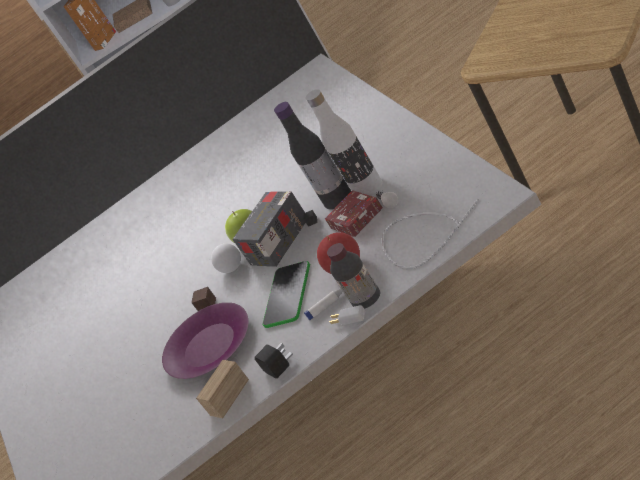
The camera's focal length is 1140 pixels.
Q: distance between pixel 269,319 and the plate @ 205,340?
0.13 m
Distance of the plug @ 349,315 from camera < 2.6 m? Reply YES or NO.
YES
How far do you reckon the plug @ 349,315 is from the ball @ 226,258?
0.35 m
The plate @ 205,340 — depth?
2.06 m
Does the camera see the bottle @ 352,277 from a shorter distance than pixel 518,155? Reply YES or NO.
YES
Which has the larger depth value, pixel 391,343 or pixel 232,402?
Pixel 391,343
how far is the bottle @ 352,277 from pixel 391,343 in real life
1.15 m
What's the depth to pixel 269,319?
2.01 m
